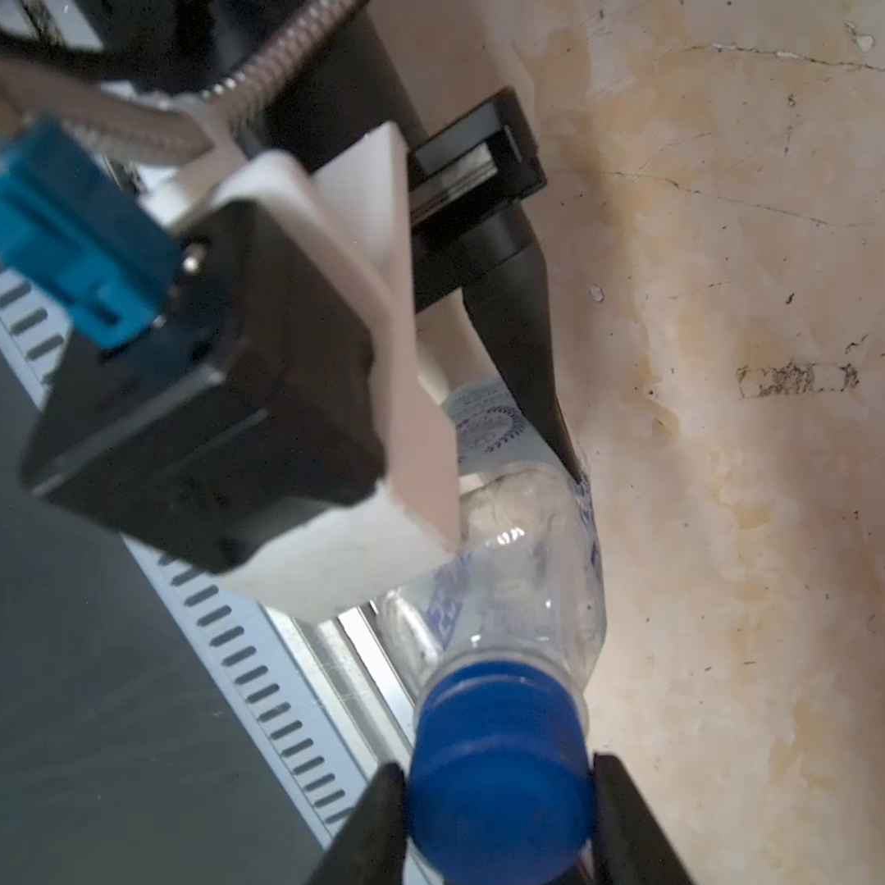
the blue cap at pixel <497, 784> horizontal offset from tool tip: left: 1 millimeter
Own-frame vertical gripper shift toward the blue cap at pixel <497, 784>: up
